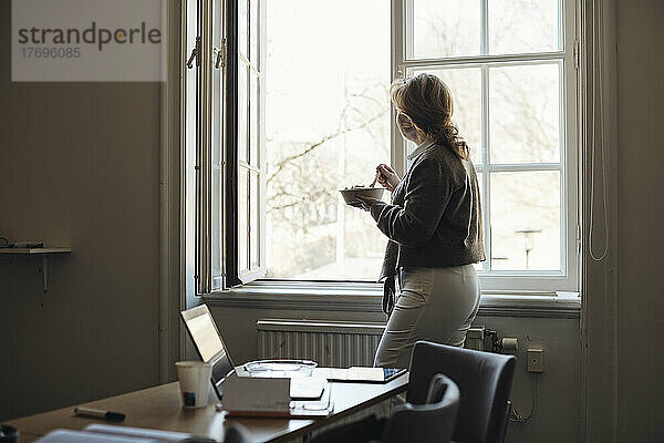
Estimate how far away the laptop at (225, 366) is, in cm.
203.1
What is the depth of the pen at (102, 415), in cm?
177.1
